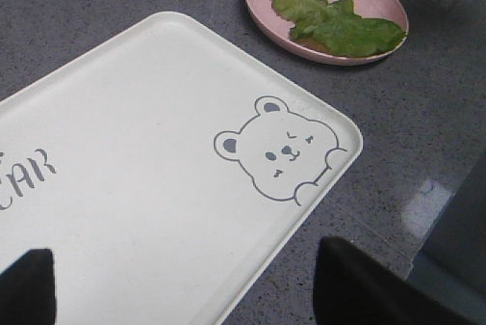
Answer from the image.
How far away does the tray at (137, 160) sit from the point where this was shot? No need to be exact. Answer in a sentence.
The depth is 419 millimetres.
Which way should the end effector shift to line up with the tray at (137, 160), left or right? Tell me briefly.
Left, I think.
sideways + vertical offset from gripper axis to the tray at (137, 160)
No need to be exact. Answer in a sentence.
The gripper should go 36 millimetres to the left and 87 millimetres down.
